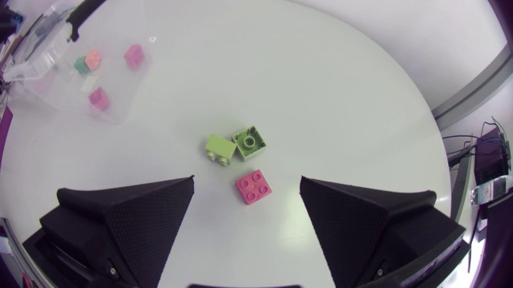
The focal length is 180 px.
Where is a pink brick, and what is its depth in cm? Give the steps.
Location: (252, 184)
Endpoints: (240, 194), (265, 180)
Apparent span = √((265 − 240)² + (194 − 180)²) = 29 px
True span ≈ 3.3 cm
Distance from the camera = focal length × true span ÷ apparent span = 180 × 3.3 ÷ 29 = 20.5 cm
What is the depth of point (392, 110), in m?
0.296
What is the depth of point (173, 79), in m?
0.264
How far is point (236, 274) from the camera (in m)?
0.176
